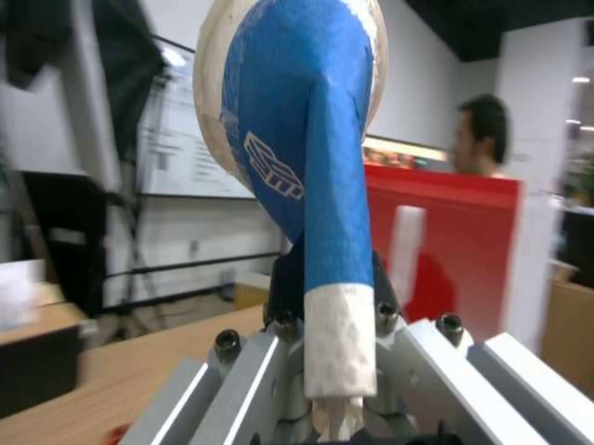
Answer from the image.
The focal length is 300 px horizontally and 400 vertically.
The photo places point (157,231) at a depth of 2.45 m.
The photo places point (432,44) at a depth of 4.57 m.
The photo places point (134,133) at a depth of 1.09 m.
